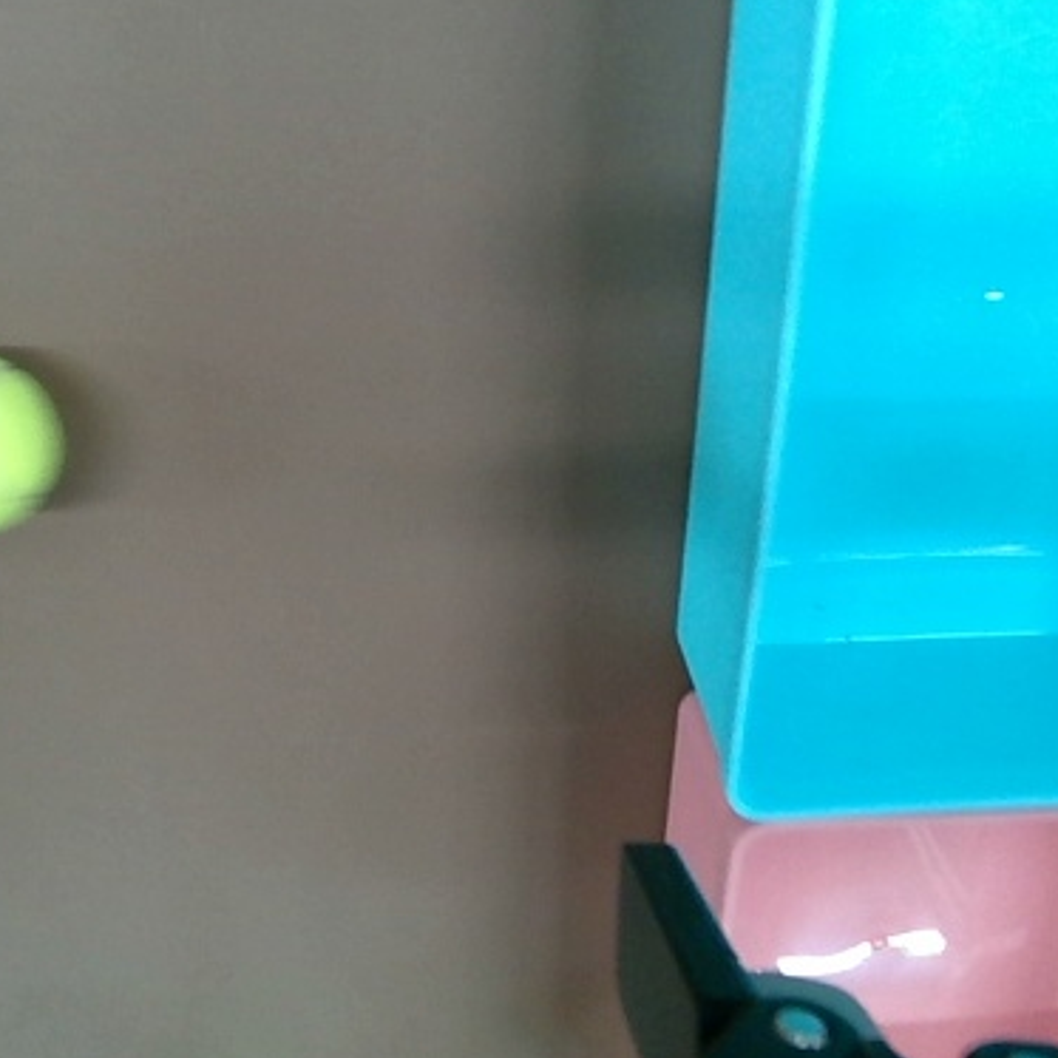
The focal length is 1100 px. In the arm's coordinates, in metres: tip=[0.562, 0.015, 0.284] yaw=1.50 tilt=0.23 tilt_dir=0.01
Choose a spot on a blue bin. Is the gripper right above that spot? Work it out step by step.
Blue bin: at (979, 582)
Where the gripper would land: (328, 380)
Error right in the picture ≈ 0.276 m
Error up in the picture ≈ -0.096 m
Picture right, in the arm's axes = (cos(yaw), sin(yaw)) = (cos(1.50), sin(1.50)) = (0.071, 0.997)
Picture up, in the arm's axes = (-sin(yaw), cos(yaw)) = (-0.997, 0.071)
Move = error right × picture right + error up × picture up = 0.276 × (0.071, 0.997) + (-0.096) × (-0.997, 0.071) = (0.115, 0.268) m
Goal = tip + move = (0.562, 0.015) + (0.115, 0.268) = (0.677, 0.283) m
Distance to move = √(0.115² + 0.268²) = 0.292 m
Lined up (within 0.02 m)? 0.292 ≥ 0.02, so no
